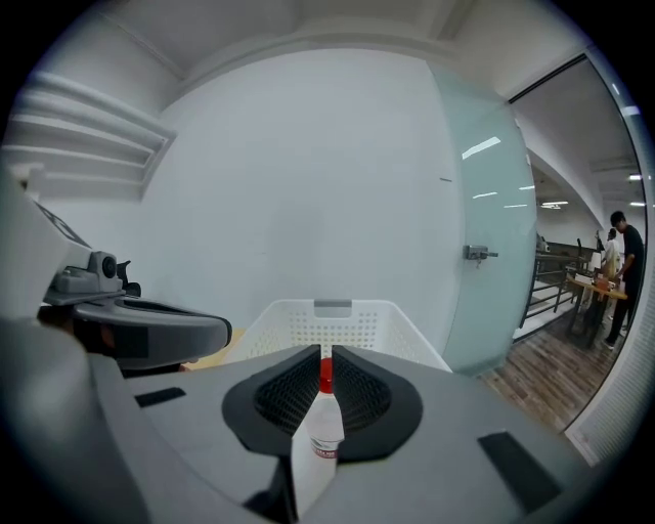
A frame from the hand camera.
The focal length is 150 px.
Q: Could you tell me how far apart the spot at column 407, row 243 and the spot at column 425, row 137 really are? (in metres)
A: Roughly 0.634 m
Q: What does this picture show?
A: It shows a robot gripper with a red-capped white bottle between its jaws, in front of a white basket and a white wall.
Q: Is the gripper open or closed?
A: Closed around a bottle
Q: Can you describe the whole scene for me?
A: A wide-angle wrist camera looks past a dark gripper at a white bottle with a red cap, with a white plastic basket behind it. A plain white wall fills the background, and part of a grey machine is on the left. On the right, past a frosted glass door, people stand near a table in a room with a wood-look floor.
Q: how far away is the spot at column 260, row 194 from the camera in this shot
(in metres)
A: Roughly 0.758 m
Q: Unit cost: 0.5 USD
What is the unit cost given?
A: 0.5 USD
